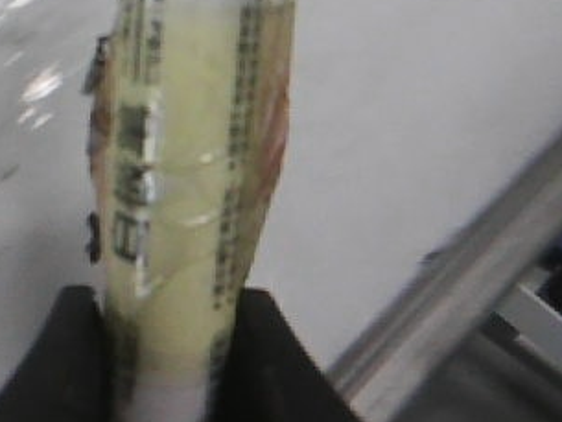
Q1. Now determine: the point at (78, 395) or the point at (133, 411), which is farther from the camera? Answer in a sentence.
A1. The point at (133, 411) is the more distant one.

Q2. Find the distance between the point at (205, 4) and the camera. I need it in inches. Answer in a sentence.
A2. I'd say 3.6 inches.

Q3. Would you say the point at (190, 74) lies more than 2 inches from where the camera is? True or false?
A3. True.

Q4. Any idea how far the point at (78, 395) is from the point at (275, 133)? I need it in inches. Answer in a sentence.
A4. My estimate is 1.5 inches.

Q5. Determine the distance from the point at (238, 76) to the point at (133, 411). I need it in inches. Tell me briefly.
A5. About 1.6 inches.

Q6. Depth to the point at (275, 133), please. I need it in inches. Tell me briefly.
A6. Roughly 4.2 inches.

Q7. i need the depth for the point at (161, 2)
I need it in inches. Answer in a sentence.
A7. That's 3.6 inches.

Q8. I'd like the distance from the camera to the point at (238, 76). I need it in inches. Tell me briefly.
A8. About 3.8 inches from the camera.

